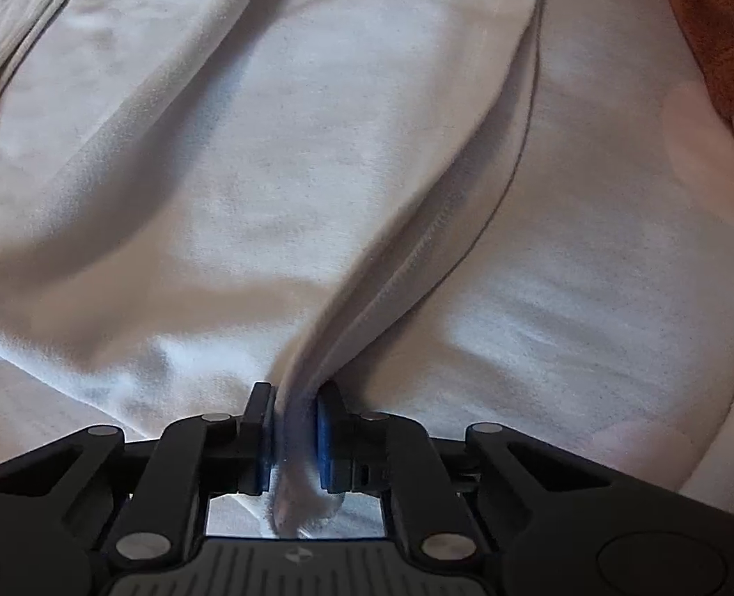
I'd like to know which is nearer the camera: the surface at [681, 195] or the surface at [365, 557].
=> the surface at [365, 557]
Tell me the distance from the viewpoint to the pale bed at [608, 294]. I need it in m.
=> 0.152 m
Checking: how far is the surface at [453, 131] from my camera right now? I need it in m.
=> 0.169 m
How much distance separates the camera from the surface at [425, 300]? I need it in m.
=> 0.160 m
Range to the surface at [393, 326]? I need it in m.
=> 0.160 m
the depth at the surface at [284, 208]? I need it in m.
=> 0.174 m
